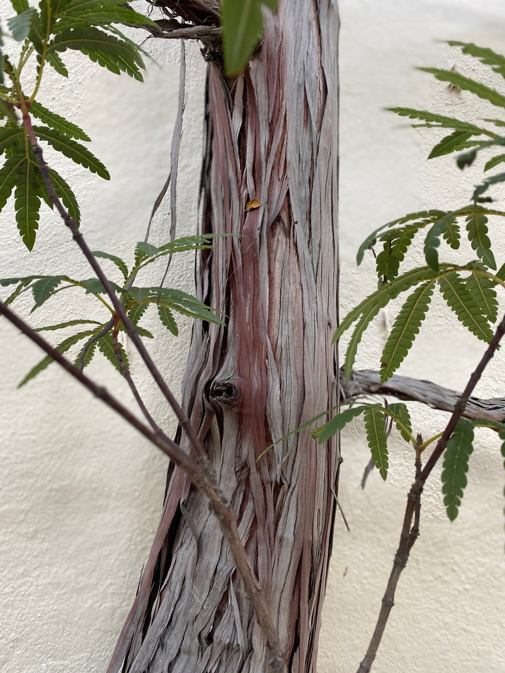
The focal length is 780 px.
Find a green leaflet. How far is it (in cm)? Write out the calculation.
Location: (438, 120)
Endpoints: (387, 107), (488, 132)
Apparent span = sqrt((488 - 387)**2 + (132 - 107)**2) = 104 px
Physical span ~ 5.5 cm
Depth = focal length * physical span / apparent span = 780 * 5.5 / 104 = 41.2 cm
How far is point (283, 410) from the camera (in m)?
0.552
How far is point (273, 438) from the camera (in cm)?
54.8
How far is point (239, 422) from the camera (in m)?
0.552
